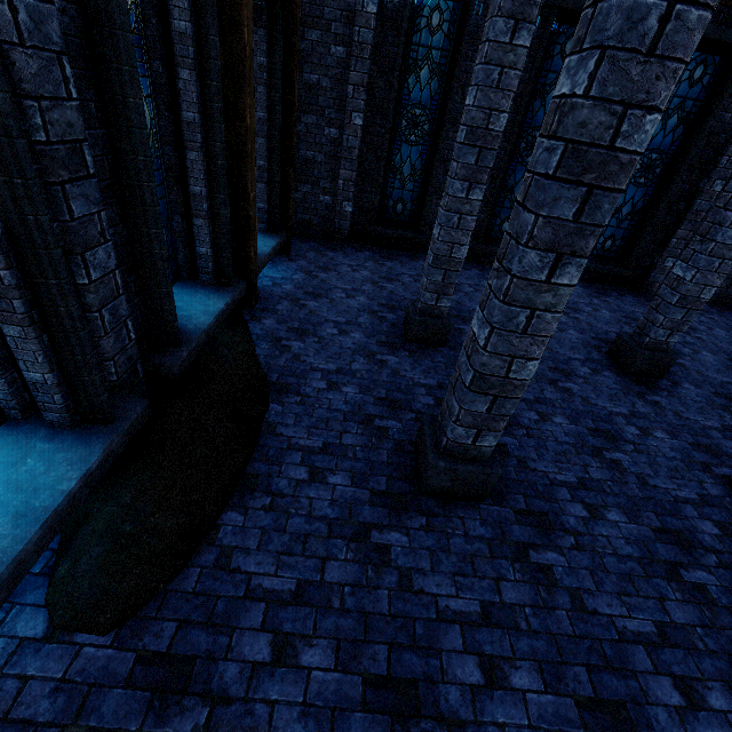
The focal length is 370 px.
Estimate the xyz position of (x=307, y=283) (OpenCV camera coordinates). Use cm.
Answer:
(-124, -174, 769)

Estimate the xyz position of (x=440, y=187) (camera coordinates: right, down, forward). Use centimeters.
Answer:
(195, -467, 954)

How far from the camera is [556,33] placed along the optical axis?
26.1ft

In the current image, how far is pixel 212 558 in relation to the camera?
296cm

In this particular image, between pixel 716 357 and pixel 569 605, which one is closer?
pixel 569 605

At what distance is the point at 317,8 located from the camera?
757 cm

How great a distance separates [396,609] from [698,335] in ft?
32.6

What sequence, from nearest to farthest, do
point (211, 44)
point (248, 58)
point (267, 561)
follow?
1. point (267, 561)
2. point (211, 44)
3. point (248, 58)

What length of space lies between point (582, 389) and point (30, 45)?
7.04 meters

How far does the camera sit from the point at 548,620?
9.75 ft

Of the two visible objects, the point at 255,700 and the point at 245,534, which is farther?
the point at 245,534

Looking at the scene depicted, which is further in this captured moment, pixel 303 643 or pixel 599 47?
pixel 303 643

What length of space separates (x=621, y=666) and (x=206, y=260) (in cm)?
618

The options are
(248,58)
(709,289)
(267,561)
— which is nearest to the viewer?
(267,561)

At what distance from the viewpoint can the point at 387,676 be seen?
8.25 feet

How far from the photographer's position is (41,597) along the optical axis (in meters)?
2.58

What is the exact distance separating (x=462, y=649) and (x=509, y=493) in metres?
1.67

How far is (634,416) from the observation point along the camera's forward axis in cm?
552

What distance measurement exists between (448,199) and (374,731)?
549 cm

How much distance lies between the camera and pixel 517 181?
31.5ft

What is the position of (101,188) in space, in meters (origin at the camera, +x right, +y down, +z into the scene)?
(-2.16, -1.45, 2.99)

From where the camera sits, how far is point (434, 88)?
28.1 feet

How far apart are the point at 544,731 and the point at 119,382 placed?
4.33 metres
